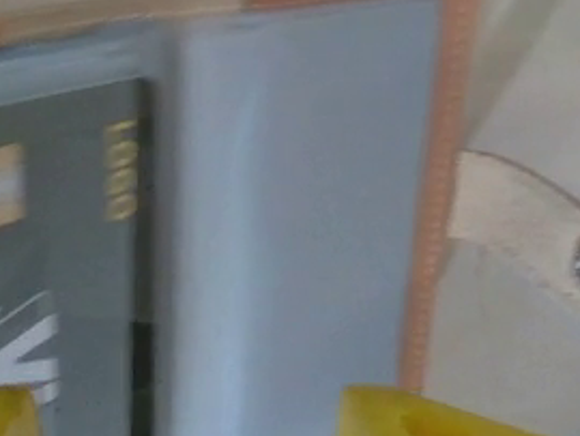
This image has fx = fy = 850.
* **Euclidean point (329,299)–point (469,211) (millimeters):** 50
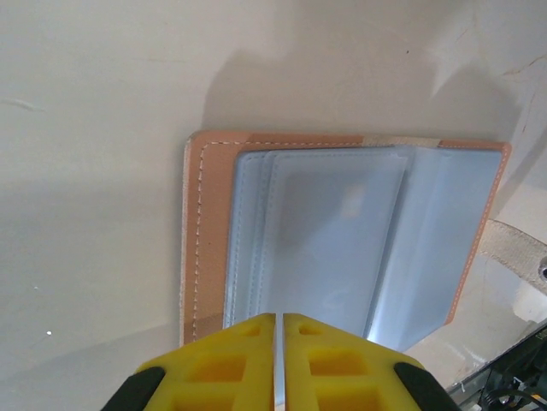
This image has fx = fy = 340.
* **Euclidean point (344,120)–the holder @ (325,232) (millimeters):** 36
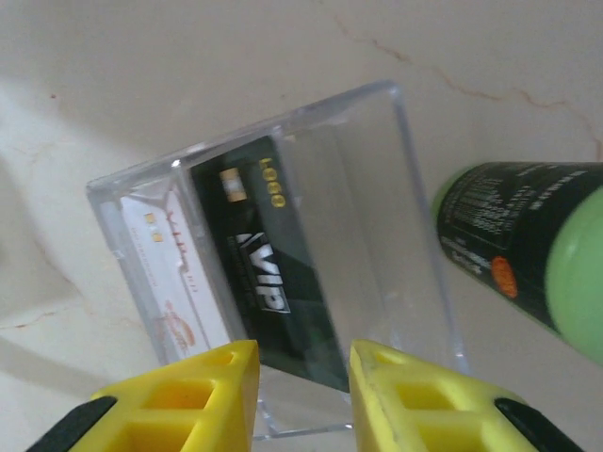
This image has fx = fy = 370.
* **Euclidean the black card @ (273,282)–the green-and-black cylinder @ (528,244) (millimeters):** 71
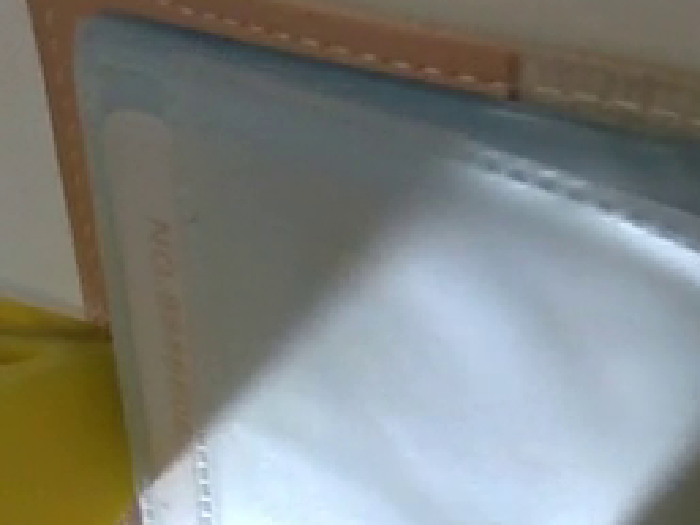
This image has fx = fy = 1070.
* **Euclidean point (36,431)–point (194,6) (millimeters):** 44
